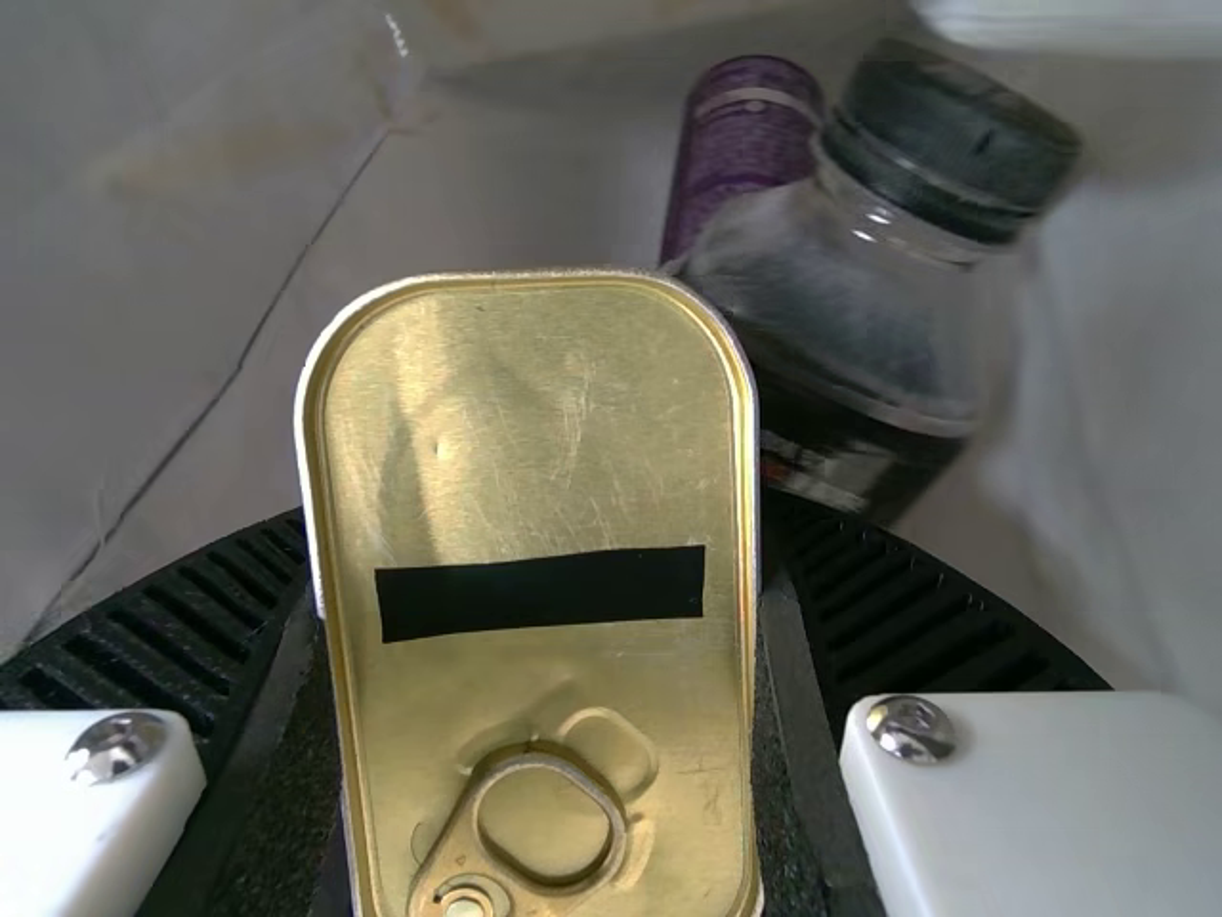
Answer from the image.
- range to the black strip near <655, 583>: 9.5 centimeters.
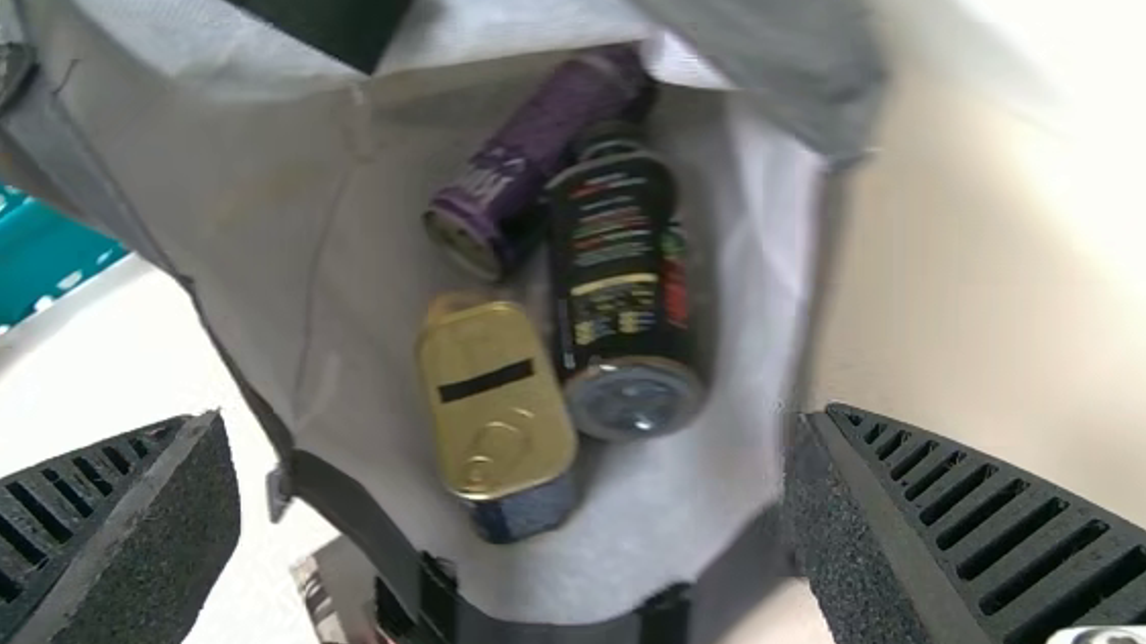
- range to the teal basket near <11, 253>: 51.7 centimeters.
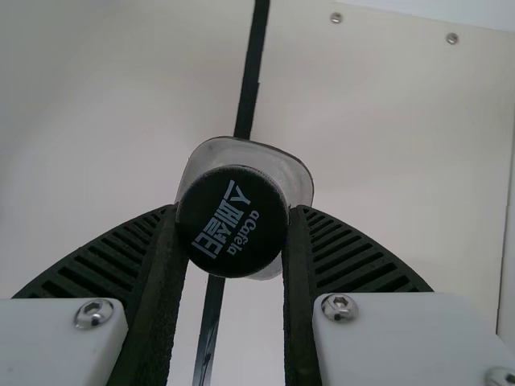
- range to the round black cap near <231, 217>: 10.7 centimeters.
